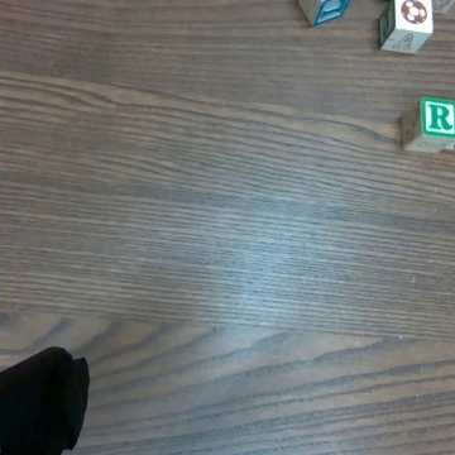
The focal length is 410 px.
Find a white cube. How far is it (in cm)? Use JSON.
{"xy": [406, 19], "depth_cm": 30.6}
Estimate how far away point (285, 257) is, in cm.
28.8
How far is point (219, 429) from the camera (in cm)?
26.2
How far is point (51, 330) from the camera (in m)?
0.254
